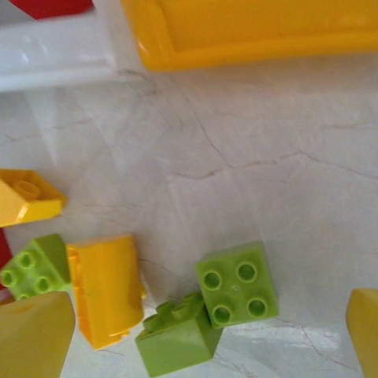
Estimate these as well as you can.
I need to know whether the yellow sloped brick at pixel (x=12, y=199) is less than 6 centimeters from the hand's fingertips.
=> no
